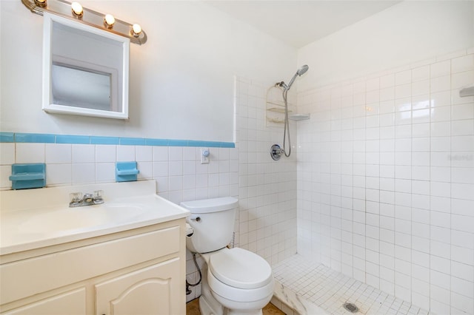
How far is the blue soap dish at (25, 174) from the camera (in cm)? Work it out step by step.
Edge pixels: (9, 176), (46, 176)
Physical size: about 18.2 cm
Size in the image = 46 - 9 = 37 px
Focal length: about 210 px
Distance = focal length * physical size / size in the image = 210 * 18.2 / 37 = 103.3 cm
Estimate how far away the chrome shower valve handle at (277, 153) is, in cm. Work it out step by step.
Edge pixels: (276, 144), (276, 160)
Physical size: about 17.5 cm
Size in the image = 160 - 144 = 16 px
Distance = focal length * physical size / size in the image = 210 * 17.5 / 16 = 229.7 cm
